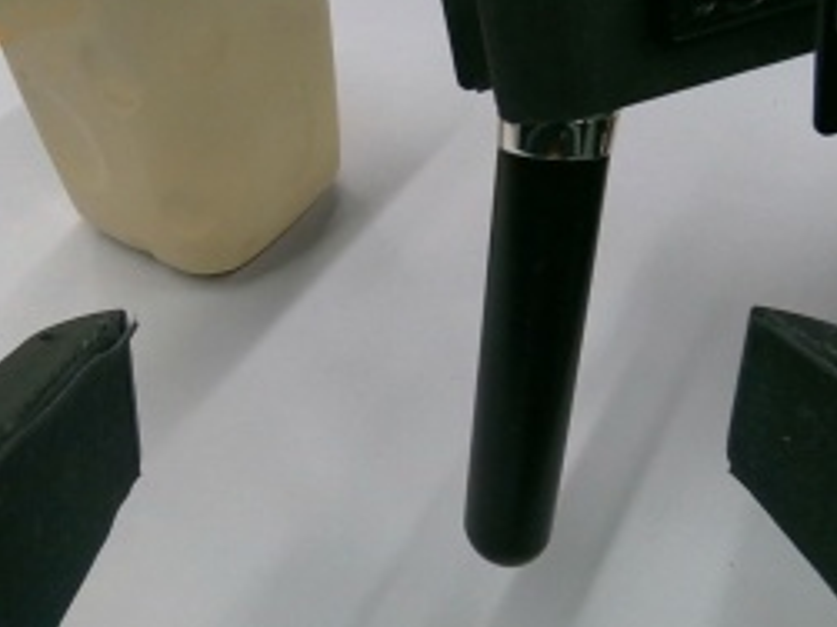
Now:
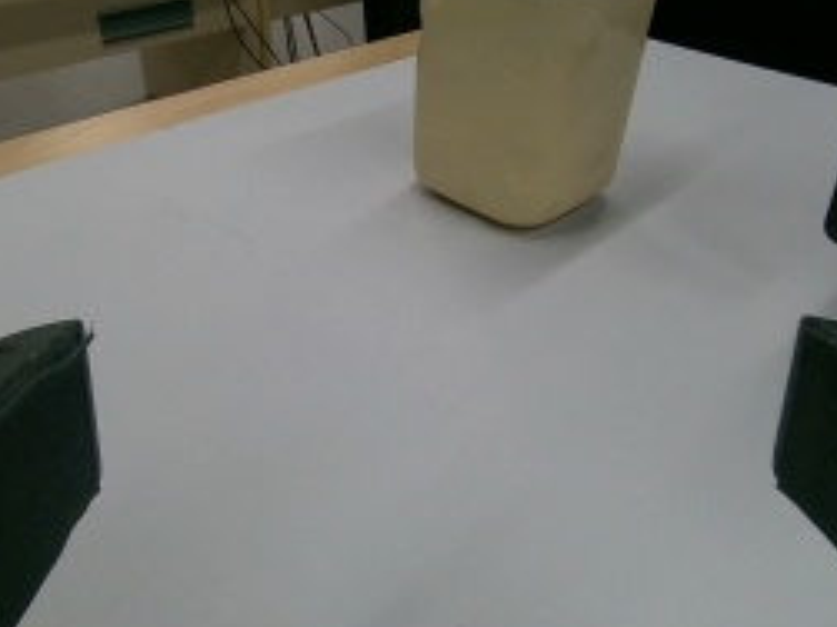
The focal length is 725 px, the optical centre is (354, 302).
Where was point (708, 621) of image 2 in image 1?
out of view
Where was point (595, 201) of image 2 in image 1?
[323, 201]
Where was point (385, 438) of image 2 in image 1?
out of view
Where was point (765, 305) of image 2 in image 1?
hidden
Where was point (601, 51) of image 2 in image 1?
[243, 37]
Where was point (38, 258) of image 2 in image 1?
out of view
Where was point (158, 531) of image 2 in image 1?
out of view
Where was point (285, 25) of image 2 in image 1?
out of view
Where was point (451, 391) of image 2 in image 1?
[86, 625]
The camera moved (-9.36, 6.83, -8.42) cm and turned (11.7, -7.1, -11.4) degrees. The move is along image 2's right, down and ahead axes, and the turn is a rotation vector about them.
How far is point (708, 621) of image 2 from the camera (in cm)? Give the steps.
In image 1: out of view, so can't triangulate
Depth by eye: about 17.8 cm
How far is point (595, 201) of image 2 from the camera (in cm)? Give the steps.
In image 1: (323, 201)
Lens distortion: small
With the camera's turn undone = (323, 201) rotated by (-11.7, 7.1, 11.4) degrees = (418, 354)
Parallax in x = 418 - 595 = -177 px
Pixels from centre = 418 - 354 = 64 px
Depth = (focal length * move right - pixels from centre * move ahead) / parallax = (725 * (-9.36) - 64 * (-8.42)) / (-177) = (-6786 - (-538.88)) / (-177) = -6247.12 / (-177) = 35.3 cm
